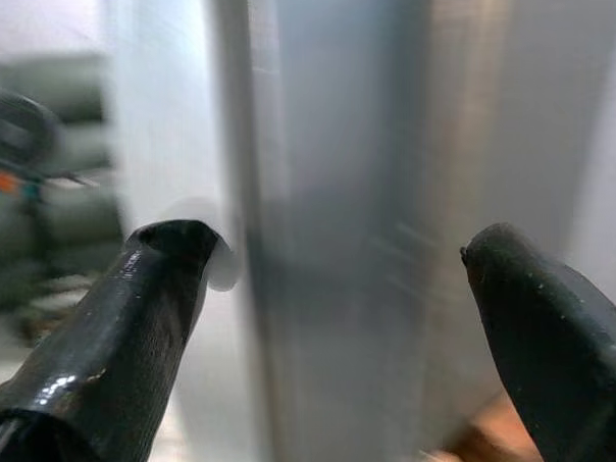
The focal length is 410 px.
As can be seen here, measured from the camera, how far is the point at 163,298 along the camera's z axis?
0.079 meters

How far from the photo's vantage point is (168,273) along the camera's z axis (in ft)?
0.276

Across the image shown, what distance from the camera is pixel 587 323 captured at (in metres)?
0.062

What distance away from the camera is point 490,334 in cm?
9.0

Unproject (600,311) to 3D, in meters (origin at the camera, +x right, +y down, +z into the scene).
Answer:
(0.047, 0.013, 0.065)

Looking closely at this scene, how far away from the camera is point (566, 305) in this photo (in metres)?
0.066

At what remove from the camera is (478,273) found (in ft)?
0.299

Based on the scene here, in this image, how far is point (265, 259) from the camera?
100mm

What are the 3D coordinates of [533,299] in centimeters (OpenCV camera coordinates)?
(3.9, 1.2, 7.1)

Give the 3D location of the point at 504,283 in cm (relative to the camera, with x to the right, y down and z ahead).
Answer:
(3.9, 1.0, 8.1)

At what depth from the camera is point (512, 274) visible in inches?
3.09

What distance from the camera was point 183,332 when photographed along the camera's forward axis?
0.096m

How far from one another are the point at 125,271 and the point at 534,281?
0.241 ft
